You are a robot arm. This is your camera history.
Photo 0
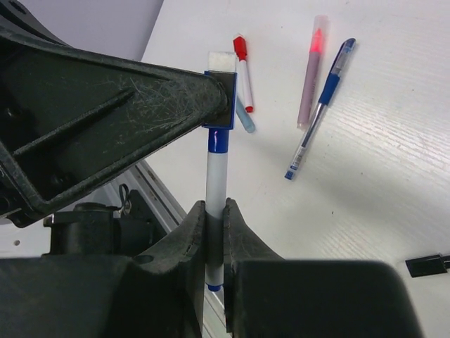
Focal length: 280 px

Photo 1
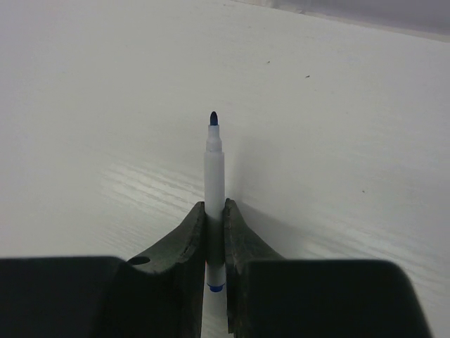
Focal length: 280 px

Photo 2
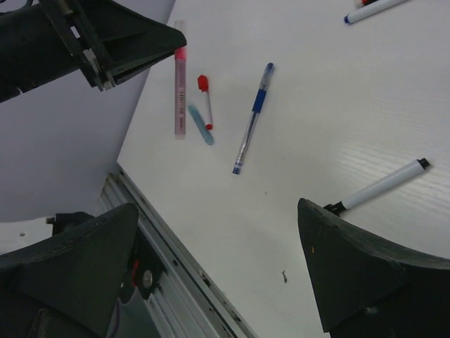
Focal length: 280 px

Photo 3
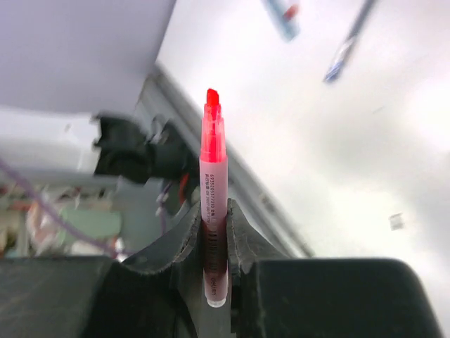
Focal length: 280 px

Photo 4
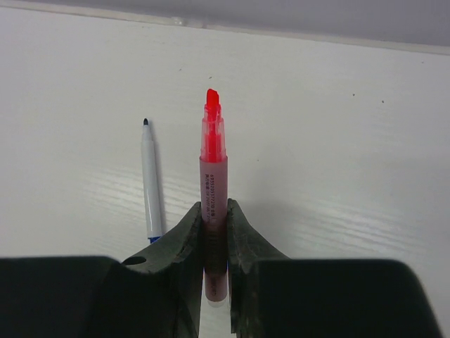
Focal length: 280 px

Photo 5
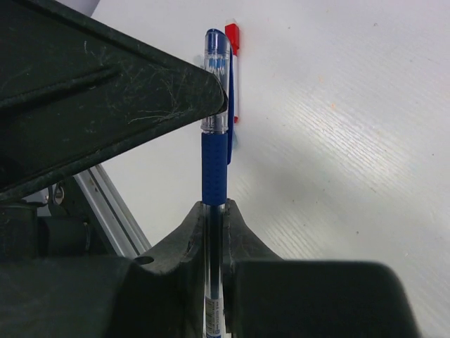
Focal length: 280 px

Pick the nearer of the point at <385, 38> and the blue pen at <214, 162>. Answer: The blue pen at <214, 162> is in front.
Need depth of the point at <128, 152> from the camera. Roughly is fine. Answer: The camera is 37 cm from the point at <128, 152>.
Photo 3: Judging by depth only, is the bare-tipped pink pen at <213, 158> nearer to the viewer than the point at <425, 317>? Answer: No.
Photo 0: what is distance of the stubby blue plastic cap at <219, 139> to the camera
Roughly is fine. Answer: Roughly 12 cm.
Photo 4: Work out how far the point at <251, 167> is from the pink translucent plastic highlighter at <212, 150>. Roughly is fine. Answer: About 8 cm apart.
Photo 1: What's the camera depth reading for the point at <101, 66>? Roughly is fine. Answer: It's roughly 18 cm from the lens.
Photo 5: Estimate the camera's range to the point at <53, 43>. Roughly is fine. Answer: About 8 cm from the camera.
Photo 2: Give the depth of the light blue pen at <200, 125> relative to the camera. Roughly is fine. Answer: 45 cm.
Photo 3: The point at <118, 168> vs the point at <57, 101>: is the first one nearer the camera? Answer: Yes.
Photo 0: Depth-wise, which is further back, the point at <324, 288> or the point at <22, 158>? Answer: The point at <22, 158> is the farther one.
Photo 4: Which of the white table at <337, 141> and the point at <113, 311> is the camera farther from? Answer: That would be the white table at <337, 141>.
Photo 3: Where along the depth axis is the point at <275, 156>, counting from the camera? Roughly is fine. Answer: About 32 cm from the camera.
